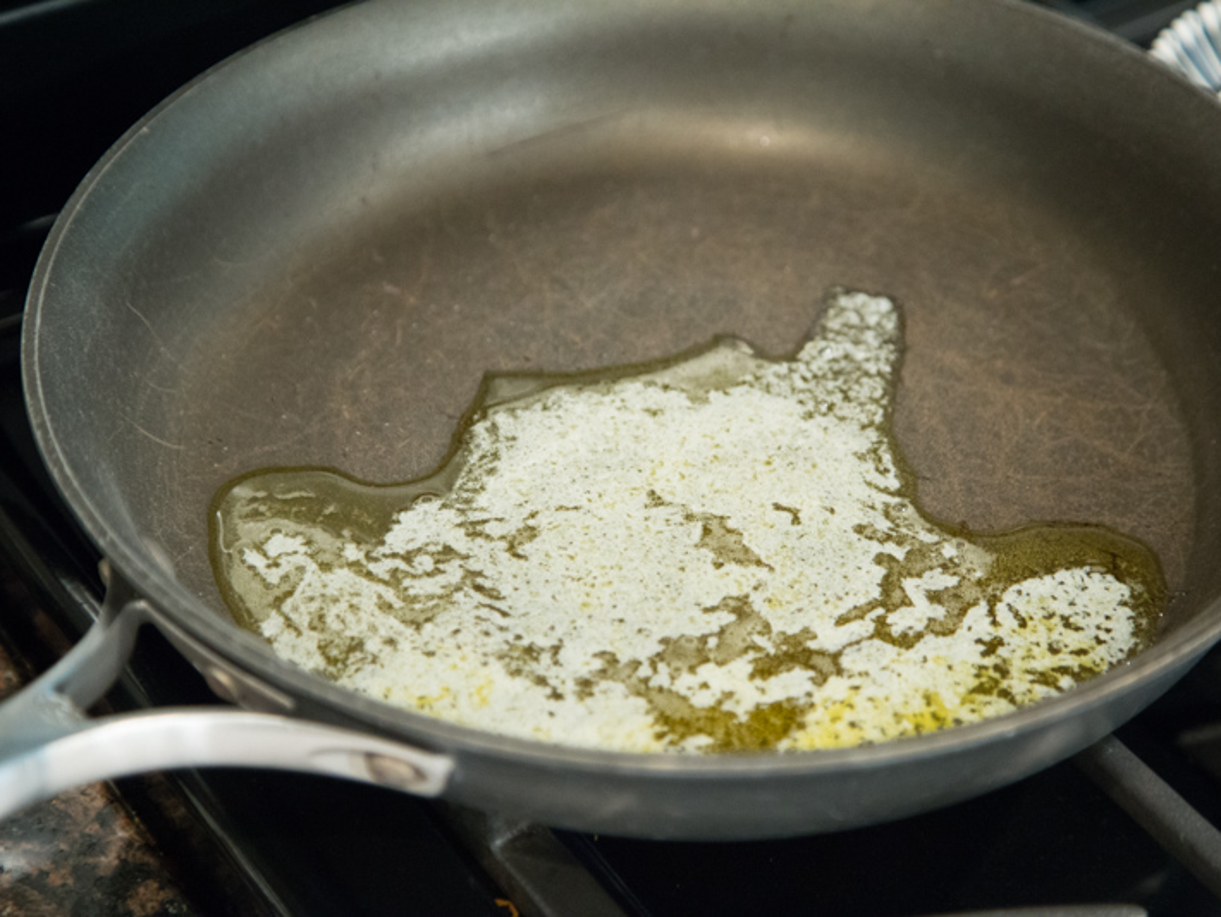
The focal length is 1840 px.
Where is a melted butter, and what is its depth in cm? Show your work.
Pixel: (680, 566)
Endpoints: (212, 553), (1161, 580)
Span in the image = sqrt((1161 - 212)^2 + (580 - 553)^2) = 949 px
Physical span: about 20.5 cm
Depth = focal length * physical span / span in the image = 1840 * 20.5 / 949 = 39.7 cm
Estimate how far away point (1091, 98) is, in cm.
47.9
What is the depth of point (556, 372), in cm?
44.8
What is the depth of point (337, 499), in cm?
41.2
